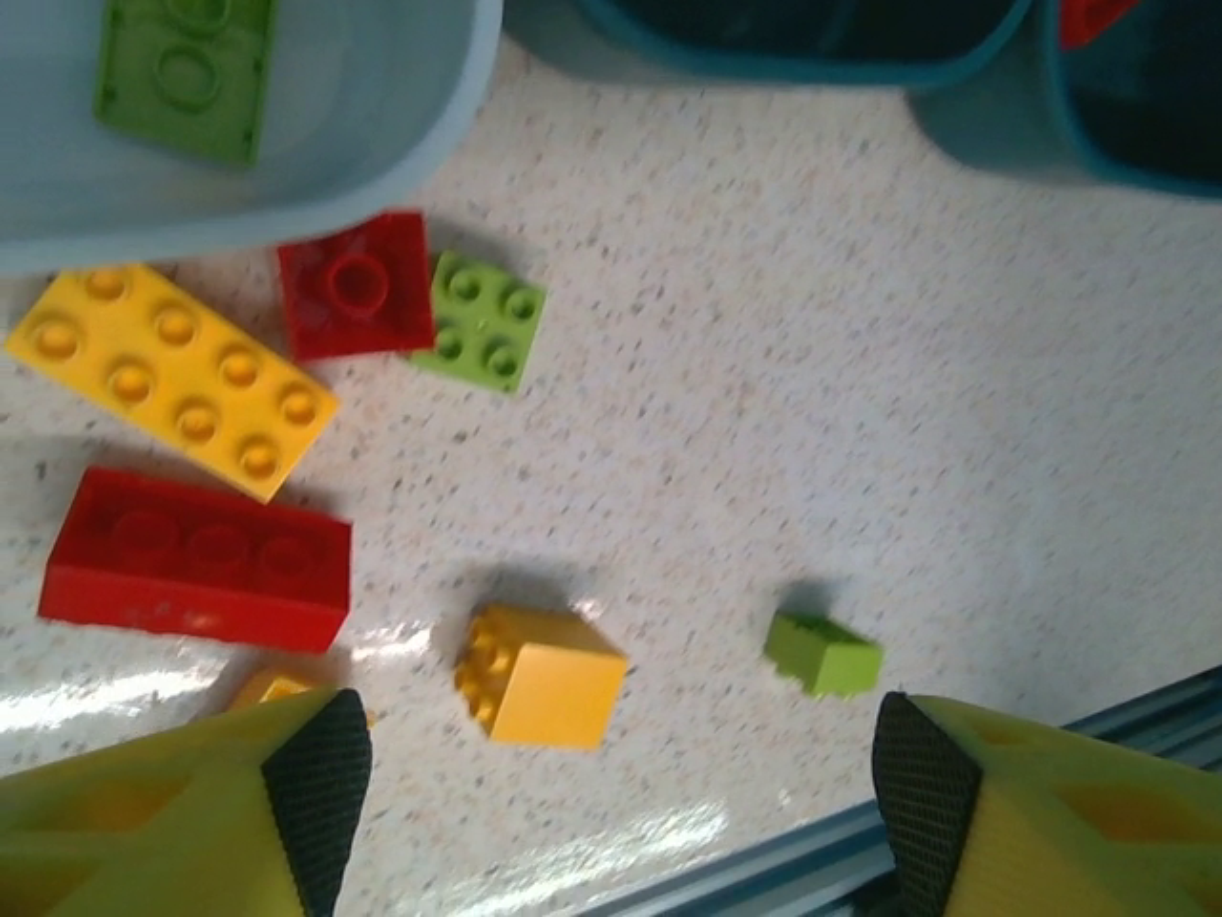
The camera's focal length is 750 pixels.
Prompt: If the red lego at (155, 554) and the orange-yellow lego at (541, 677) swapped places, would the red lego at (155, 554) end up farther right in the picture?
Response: yes

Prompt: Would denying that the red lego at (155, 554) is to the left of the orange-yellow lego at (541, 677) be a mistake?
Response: yes

